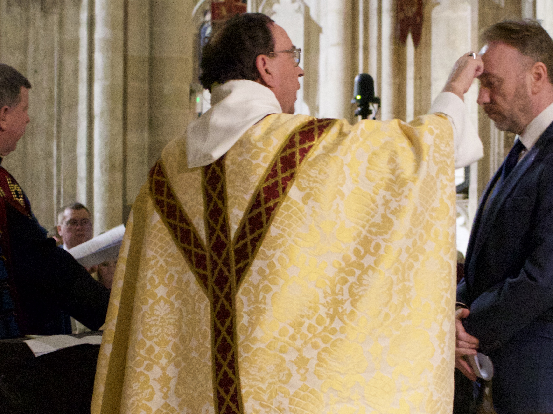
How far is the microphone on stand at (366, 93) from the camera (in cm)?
777.3
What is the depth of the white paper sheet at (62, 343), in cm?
379.1
